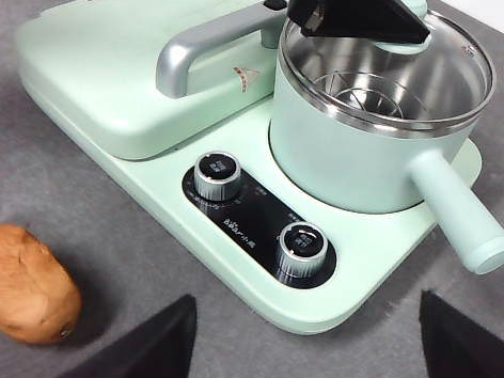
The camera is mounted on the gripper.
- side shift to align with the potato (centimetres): left by 17.9
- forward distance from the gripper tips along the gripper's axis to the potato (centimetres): 15.5
